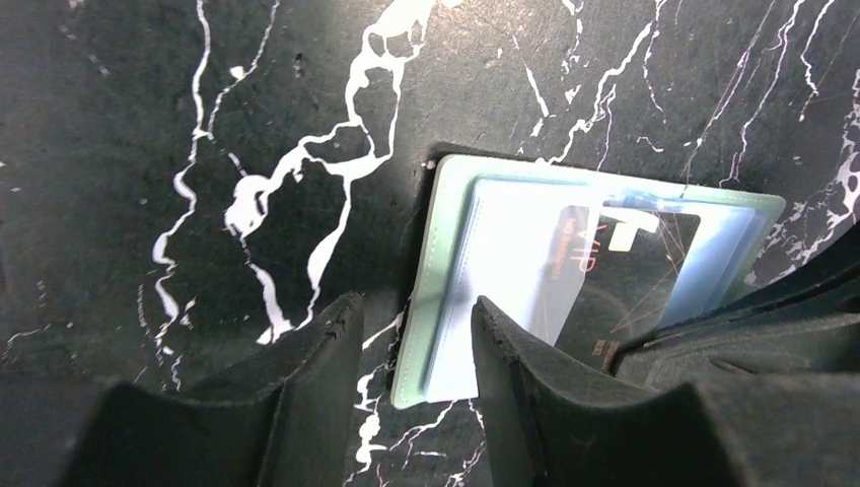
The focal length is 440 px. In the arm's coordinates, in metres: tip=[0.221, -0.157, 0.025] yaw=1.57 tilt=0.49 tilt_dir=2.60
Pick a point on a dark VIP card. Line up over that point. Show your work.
Dark VIP card: pixel (631, 264)
Going straight down, the gripper lands at: (406, 282)
Offset right in the image: about 0.088 m
Offset up in the image: about 0.000 m
Image right, in the arm's axes = (cos(yaw), sin(yaw)) = (cos(1.57), sin(1.57)) = (0.001, 1.000)
Image up, in the arm's axes = (-sin(yaw), cos(yaw)) = (-1.000, 0.001)
Move = offset right * image right + offset up * image up = 0.088 * (0.001, 1.000) + 0.000 * (-1.000, 0.001) = (0.000, 0.088) m
New position = tip + move = (0.221, -0.157) + (0.000, 0.088) = (0.221, -0.069) m
Length of the move = sqrt(0.000^2 + 0.088^2) = 0.088 m
Lined up already (within 0.02 m)? 0.088 >= 0.02, so no
